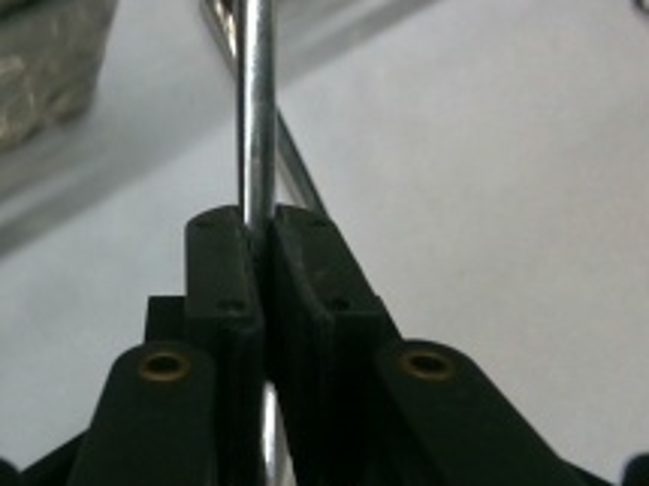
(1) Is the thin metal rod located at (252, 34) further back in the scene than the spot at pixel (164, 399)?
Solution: yep
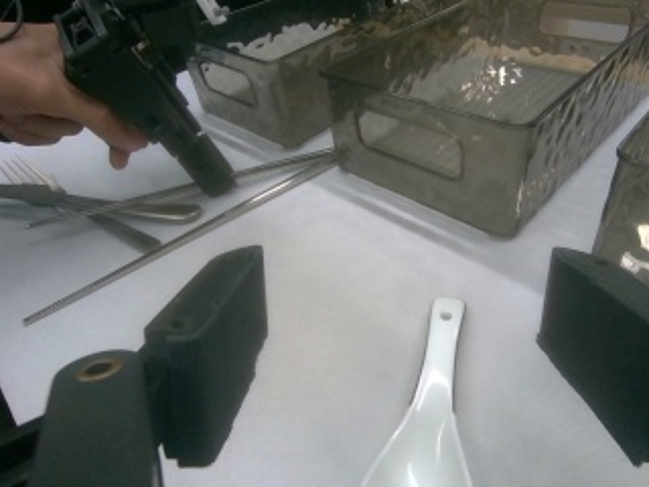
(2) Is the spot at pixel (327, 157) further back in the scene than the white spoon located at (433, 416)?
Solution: yep
